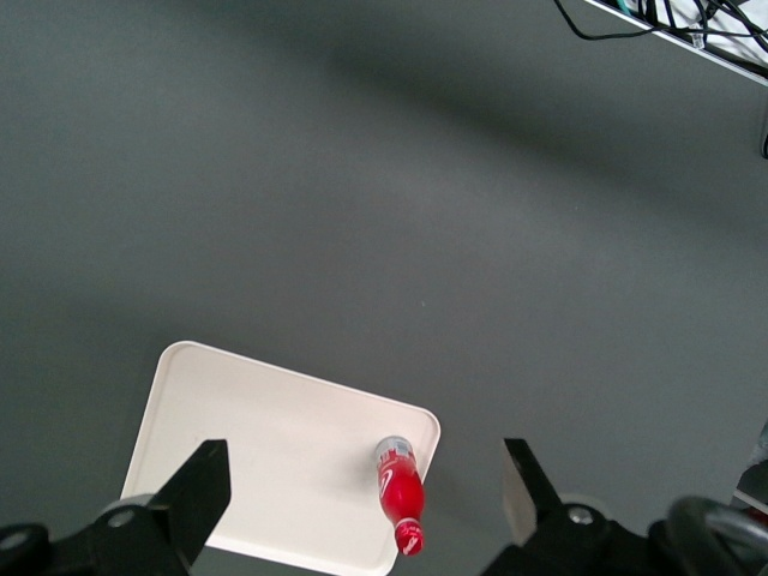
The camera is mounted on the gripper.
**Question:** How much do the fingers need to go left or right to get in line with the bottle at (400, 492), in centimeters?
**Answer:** Right: 2.0 cm.

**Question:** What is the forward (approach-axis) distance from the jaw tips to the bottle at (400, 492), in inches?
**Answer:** About 12.8 in.

